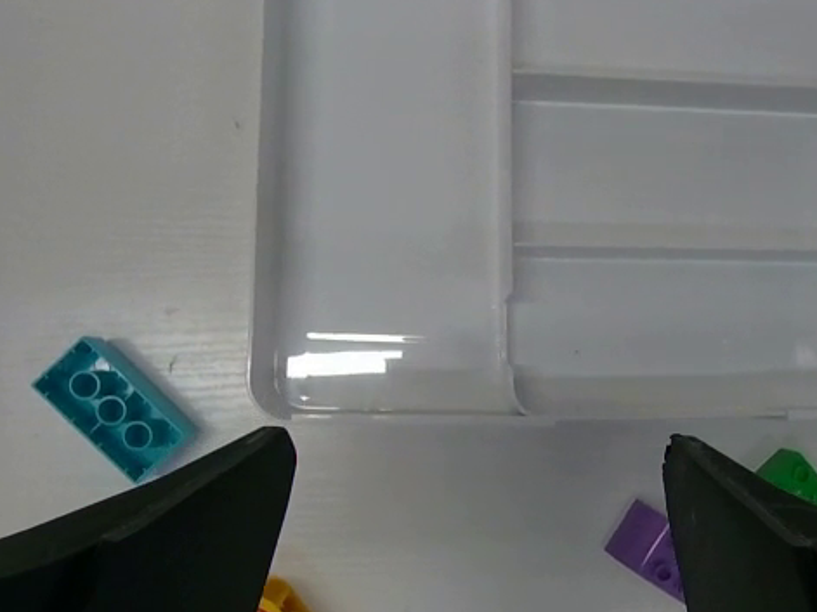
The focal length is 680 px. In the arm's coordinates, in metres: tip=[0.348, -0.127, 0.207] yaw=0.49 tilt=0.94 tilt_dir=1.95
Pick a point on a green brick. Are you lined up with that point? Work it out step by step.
Green brick: at (786, 468)
Where the gripper would land if it went straight down: (433, 422)
Offset right in the picture ~ 0.178 m
Offset up in the picture ~ -0.023 m
Picture right, in the arm's axes = (cos(yaw), sin(yaw)) = (cos(0.49), sin(0.49)) = (0.882, 0.471)
Picture up, in the arm's axes = (-sin(yaw), cos(yaw)) = (-0.471, 0.882)
Move = offset right * picture right + offset up * picture up = 0.178 * (0.882, 0.471) + (-0.023) * (-0.471, 0.882) = (0.168, 0.064) m
Goal = tip + move = (0.348, -0.127) + (0.168, 0.064) = (0.516, -0.063) m
Distance to move = sqrt(0.168**2 + 0.064**2) = 0.180 m
Lined up (within 0.02 m)? 0.180 >= 0.02, so no
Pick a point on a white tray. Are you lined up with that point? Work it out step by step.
White tray: at (578, 182)
Where the gripper would land if it went straight down: (433, 422)
Offset right in the picture ~ 0.071 m
Offset up in the picture ~ 0.121 m
Picture right, in the arm's axes = (cos(yaw), sin(yaw)) = (cos(0.49), sin(0.49)) = (0.882, 0.471)
Picture up, in the arm's axes = (-sin(yaw), cos(yaw)) = (-0.471, 0.882)
Move = offset right * picture right + offset up * picture up = 0.071 * (0.882, 0.471) + 0.121 * (-0.471, 0.882) = (0.006, 0.140) m
Goal = tip + move = (0.348, -0.127) + (0.006, 0.140) = (0.354, 0.013) m
Distance to move = sqrt(0.006**2 + 0.140**2) = 0.140 m
Lined up (within 0.02 m)? 0.140 >= 0.02, so no
